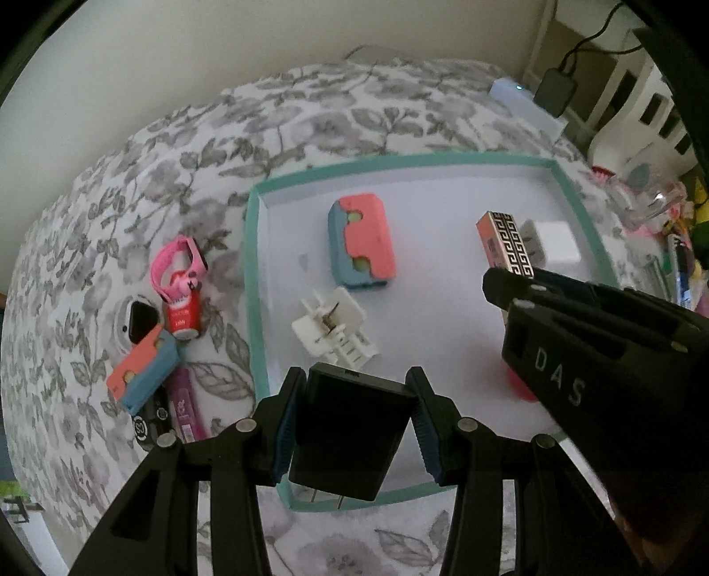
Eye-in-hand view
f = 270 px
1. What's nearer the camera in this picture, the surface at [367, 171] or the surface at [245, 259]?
The surface at [245, 259]
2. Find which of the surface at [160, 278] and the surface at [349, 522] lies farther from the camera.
The surface at [160, 278]
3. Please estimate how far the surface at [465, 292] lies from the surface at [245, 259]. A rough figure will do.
16cm
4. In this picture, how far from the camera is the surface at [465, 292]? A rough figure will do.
19cm
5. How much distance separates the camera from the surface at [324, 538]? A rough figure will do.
14cm
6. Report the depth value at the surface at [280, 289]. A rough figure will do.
19cm
